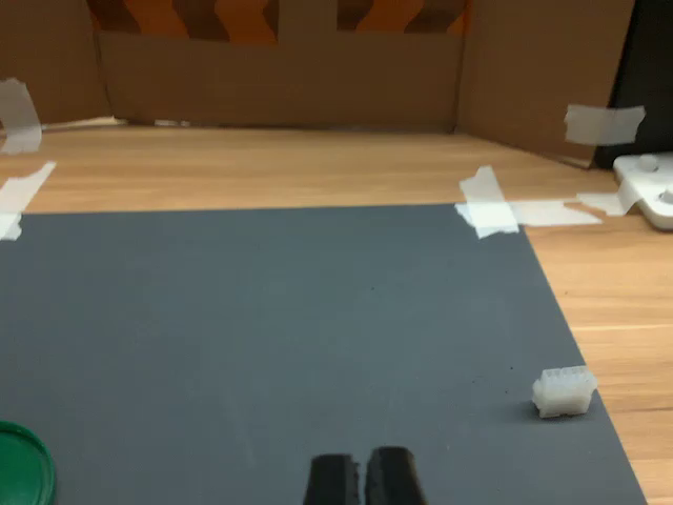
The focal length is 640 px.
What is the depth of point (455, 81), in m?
0.542
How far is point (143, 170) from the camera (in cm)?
51.5
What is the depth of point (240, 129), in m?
0.571
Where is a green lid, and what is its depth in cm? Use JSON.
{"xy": [20, 476], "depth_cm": 29.8}
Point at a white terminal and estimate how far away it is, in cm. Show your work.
Pixel: (562, 391)
Edge pixels: (533, 395), (596, 388)
Size in pixels = sqrt((596 - 533)^2 + (395 - 388)^2) = 63 px
True size ≈ 3.1 cm
Distance = focal length * true size / size in pixels = 640 * 3.1 / 63 = 31.5 cm
